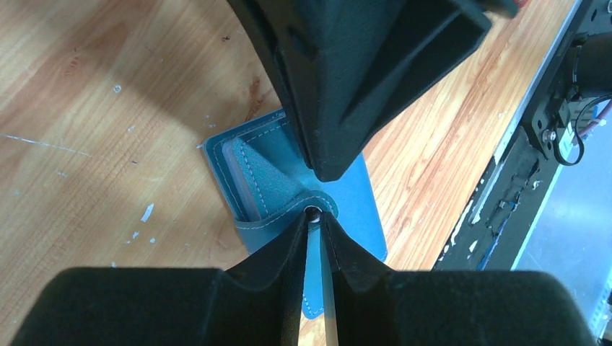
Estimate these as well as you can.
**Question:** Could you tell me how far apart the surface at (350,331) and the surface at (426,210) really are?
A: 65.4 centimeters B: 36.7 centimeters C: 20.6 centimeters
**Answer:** C

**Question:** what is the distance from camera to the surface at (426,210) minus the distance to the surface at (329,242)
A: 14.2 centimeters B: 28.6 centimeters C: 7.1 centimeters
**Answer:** A

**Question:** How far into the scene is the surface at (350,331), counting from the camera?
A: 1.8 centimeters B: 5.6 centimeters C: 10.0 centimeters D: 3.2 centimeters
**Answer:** B

